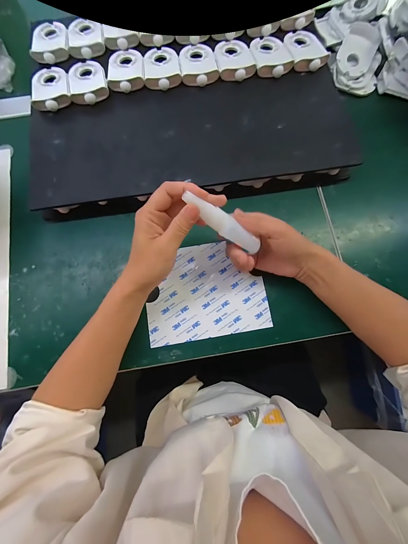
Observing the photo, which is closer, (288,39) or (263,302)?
(263,302)

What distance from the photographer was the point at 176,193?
23.3 centimetres

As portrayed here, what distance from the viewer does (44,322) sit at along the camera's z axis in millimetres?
332

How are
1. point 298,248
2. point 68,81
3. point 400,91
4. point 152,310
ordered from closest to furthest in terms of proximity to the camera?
point 298,248 → point 152,310 → point 68,81 → point 400,91

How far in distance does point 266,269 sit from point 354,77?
391 mm

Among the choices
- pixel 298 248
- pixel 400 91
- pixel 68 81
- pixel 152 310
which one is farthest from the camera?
pixel 400 91

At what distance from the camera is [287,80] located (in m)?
0.38

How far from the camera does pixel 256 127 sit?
354 millimetres

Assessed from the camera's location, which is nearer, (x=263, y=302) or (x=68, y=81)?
(x=263, y=302)

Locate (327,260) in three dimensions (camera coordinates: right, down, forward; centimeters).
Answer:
(15.2, -1.3, 28.4)

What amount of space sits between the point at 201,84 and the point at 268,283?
0.33 meters

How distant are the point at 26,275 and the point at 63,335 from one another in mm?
112

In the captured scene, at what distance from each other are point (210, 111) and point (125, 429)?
2.098ft

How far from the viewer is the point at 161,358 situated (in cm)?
32.0

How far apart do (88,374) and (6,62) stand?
578 mm

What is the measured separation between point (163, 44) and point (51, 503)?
1.977ft

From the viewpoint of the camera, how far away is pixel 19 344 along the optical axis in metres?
0.33

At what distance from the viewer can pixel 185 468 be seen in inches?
8.19

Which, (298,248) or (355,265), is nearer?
(298,248)

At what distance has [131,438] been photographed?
0.50 m

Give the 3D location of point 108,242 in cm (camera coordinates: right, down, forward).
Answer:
(-14.7, -4.5, 35.6)

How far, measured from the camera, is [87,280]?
346mm

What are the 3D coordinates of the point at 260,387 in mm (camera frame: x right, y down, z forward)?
(122, 247, 495)
